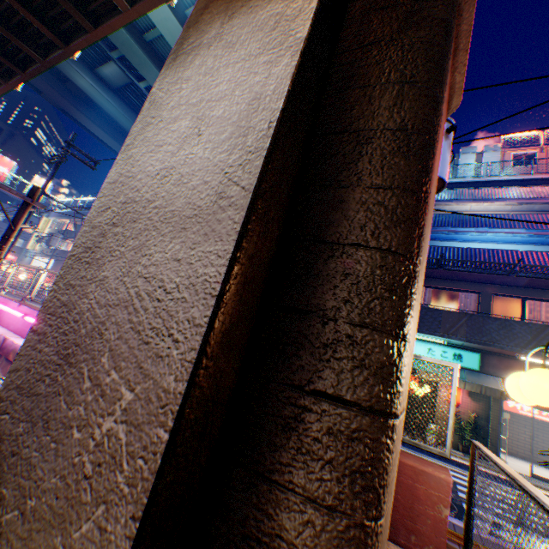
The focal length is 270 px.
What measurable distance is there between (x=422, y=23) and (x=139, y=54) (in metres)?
31.6

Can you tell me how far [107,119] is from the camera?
3878 centimetres

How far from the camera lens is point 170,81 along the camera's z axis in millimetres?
2381

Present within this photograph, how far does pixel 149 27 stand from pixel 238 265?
1270 inches

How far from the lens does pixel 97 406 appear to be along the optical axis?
1.37 metres

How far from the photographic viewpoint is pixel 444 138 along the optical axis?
607 centimetres

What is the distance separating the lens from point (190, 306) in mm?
1337

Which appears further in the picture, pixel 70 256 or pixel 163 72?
pixel 163 72

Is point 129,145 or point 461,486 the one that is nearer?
point 129,145

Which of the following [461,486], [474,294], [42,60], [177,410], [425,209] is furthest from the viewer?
[474,294]

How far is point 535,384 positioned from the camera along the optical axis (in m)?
2.08

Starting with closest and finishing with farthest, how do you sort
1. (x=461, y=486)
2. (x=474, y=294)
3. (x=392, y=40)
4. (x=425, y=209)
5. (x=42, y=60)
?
(x=425, y=209) < (x=392, y=40) < (x=461, y=486) < (x=42, y=60) < (x=474, y=294)

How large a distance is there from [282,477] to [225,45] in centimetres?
292

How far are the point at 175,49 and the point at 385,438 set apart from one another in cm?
348

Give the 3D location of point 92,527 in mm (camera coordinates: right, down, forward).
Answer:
(-753, 1043, 1134)

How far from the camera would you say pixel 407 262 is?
1459 millimetres

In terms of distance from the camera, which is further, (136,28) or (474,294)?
(136,28)

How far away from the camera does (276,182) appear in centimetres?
163

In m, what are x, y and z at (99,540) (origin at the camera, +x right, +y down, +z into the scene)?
(-0.70, 1.06, 1.10)

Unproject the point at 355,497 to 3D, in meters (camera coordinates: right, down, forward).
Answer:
(0.34, 0.95, 1.16)

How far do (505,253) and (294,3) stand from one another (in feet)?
48.1

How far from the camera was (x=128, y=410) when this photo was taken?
1271mm

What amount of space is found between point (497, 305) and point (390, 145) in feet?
47.9
